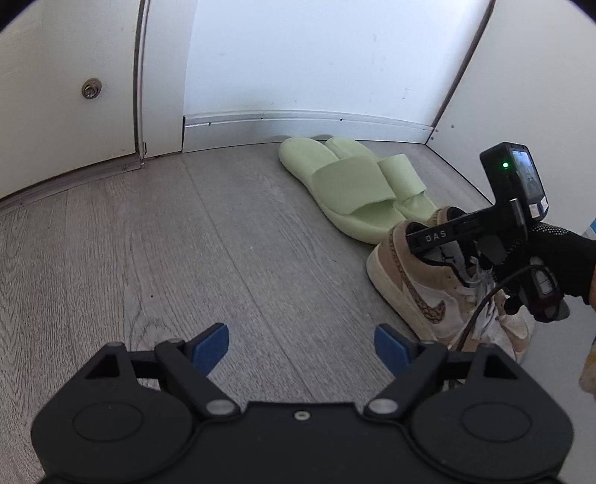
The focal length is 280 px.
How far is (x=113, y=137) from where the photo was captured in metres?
0.300

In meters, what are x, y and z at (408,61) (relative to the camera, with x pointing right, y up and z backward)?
(0.244, 0.466, -0.483)

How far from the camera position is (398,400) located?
2.44 inches

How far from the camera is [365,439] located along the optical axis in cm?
4.9

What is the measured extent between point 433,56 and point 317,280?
65.5cm

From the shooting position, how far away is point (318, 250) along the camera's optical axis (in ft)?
1.147

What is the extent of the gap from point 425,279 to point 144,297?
0.286m

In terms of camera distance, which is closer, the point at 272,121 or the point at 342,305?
the point at 342,305

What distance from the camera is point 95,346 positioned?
0.202 metres

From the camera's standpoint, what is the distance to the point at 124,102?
27.3 cm

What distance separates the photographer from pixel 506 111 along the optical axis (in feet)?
1.693

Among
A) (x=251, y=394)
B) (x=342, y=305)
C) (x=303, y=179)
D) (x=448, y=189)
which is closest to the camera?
(x=251, y=394)

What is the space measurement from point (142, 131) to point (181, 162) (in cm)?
8.7

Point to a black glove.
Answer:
(559, 257)

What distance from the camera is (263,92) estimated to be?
39.4 cm

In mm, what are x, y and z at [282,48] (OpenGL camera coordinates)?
(-31, 342, -343)

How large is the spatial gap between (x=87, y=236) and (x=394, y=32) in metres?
0.649

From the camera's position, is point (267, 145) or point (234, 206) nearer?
point (234, 206)
